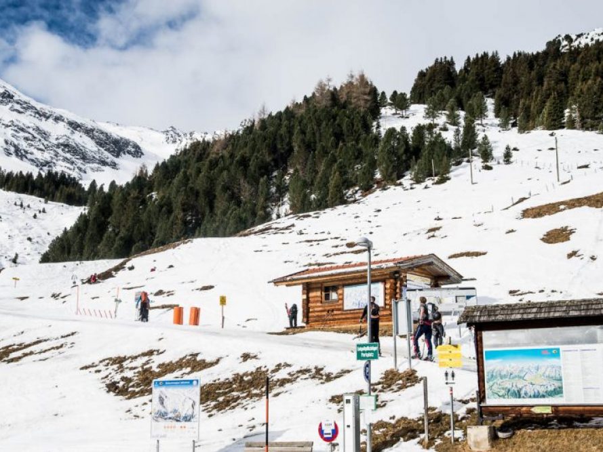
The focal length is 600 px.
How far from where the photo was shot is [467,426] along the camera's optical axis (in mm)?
13493

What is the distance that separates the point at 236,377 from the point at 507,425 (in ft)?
43.5

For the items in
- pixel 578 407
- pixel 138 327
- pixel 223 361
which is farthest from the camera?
pixel 138 327

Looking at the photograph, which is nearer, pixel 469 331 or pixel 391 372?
pixel 391 372

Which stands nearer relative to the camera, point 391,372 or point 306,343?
point 391,372

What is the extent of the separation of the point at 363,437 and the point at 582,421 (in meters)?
5.28

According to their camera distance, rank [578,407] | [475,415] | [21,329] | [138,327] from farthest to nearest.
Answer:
[21,329] → [138,327] → [475,415] → [578,407]

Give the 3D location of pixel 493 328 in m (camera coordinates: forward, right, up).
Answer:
(13.41, 4.24, -2.27)

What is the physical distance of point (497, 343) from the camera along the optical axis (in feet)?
43.8

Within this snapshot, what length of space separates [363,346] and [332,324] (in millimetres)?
21396

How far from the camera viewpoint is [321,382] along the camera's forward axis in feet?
69.3

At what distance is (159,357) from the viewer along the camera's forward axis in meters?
29.7

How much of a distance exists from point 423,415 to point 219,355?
560 inches

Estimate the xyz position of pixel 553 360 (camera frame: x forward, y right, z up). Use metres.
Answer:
(12.78, 5.31, -2.83)

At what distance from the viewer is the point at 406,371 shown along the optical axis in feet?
64.6

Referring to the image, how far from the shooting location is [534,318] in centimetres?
1284

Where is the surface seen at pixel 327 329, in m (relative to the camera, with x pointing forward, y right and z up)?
(34.33, 1.50, -5.90)

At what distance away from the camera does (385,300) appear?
3418cm

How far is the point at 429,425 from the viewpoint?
14.9m

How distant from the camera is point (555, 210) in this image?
5525cm

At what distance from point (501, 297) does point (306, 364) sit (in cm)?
1935

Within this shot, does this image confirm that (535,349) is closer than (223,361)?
Yes

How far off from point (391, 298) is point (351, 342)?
5591mm
